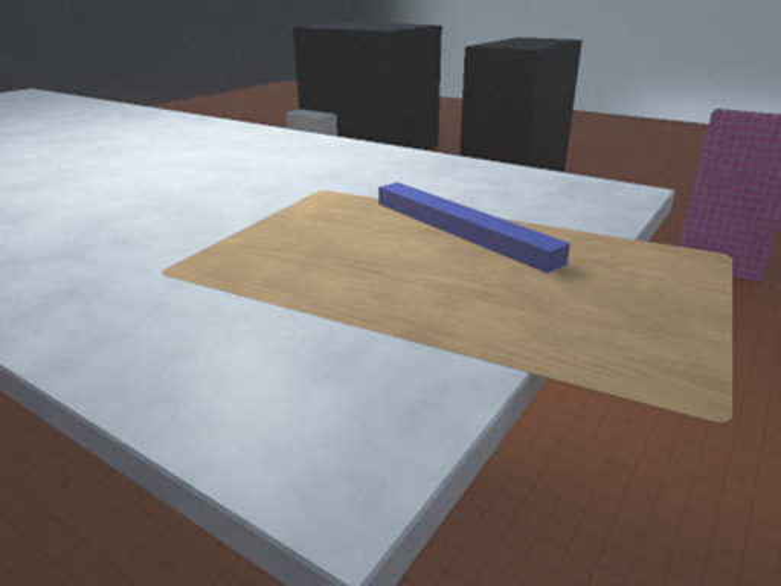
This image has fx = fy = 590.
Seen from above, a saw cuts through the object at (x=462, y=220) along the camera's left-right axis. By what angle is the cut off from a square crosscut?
39 degrees
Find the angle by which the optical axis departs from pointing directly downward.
62 degrees
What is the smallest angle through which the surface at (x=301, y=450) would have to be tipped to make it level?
0 degrees
